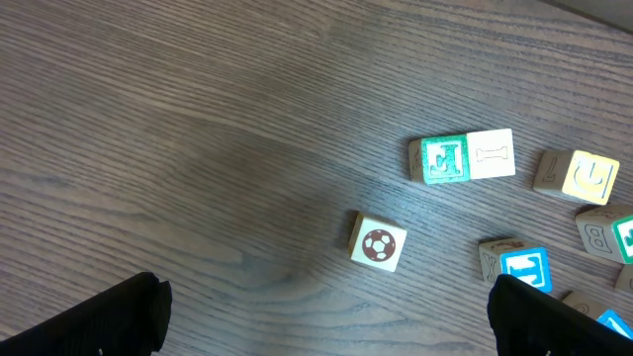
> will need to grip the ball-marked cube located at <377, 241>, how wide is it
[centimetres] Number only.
3.3
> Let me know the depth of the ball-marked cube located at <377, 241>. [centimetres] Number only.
21.1
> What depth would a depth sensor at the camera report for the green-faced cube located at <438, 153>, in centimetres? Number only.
20.9
